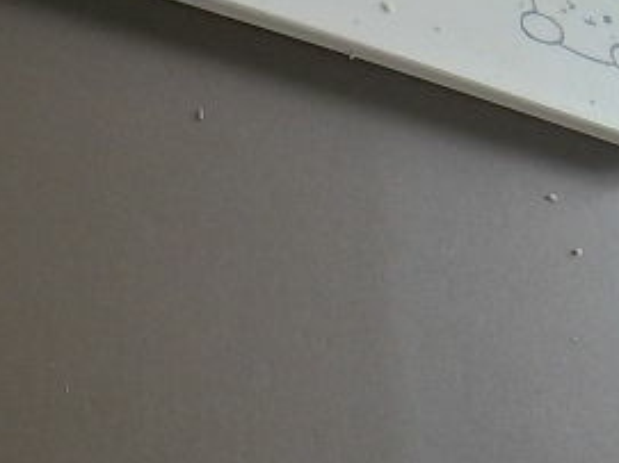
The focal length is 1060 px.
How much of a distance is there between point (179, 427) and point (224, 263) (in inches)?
1.97

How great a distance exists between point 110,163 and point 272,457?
9.4 centimetres

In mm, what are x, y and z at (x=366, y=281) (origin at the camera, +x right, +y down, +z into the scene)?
(17, 15, 325)

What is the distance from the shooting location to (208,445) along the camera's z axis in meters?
0.282

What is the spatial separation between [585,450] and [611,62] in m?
0.146

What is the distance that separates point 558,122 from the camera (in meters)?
0.378

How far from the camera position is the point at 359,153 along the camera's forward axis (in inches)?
13.36

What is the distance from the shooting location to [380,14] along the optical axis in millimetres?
359

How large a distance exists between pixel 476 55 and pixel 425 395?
12.3 cm

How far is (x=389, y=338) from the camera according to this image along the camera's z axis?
0.323 meters

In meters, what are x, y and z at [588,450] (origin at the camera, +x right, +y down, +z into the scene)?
(0.089, 0.071, 0.348)

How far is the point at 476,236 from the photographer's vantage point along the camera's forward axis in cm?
35.3

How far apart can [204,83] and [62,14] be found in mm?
46

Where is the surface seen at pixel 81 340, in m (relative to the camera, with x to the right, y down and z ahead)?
(-0.060, 0.029, 0.273)

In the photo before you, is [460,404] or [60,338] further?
[460,404]

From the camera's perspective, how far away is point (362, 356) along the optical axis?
0.316m

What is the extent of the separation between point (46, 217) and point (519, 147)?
17.2 centimetres

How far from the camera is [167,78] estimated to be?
12.28 inches

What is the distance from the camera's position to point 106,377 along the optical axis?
27.4 centimetres
